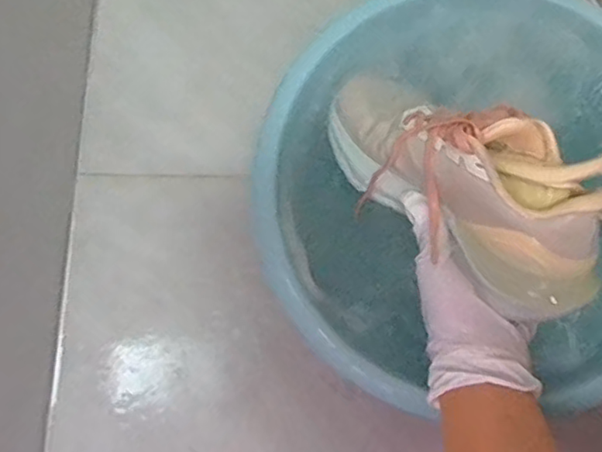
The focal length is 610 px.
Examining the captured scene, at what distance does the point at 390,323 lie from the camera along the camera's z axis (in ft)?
1.503

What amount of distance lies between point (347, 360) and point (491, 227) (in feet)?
0.449

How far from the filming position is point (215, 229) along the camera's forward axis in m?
0.584

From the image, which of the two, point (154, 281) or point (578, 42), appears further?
point (154, 281)

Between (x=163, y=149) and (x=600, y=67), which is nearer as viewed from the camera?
(x=600, y=67)

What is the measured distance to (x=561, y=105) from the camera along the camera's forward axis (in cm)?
49.5

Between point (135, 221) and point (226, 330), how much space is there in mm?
134

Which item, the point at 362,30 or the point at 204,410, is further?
the point at 204,410

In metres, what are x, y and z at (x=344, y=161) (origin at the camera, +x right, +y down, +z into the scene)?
(0.035, -0.052, 0.491)

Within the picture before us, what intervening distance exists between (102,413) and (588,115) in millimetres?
492

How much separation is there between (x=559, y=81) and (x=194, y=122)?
1.103 ft

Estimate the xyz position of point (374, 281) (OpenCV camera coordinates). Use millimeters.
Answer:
(57, 42, 471)

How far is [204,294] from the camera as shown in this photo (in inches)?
22.56

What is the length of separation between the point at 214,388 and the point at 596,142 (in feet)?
1.289

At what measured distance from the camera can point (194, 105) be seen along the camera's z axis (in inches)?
23.64

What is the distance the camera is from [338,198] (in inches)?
19.15

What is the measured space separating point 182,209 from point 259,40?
188mm

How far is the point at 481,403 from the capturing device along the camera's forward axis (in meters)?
0.369

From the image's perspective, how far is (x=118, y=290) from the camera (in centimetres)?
57.0

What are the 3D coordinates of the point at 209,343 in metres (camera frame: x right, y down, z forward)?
(-0.083, 0.106, 0.567)

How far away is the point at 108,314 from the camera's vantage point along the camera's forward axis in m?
0.570
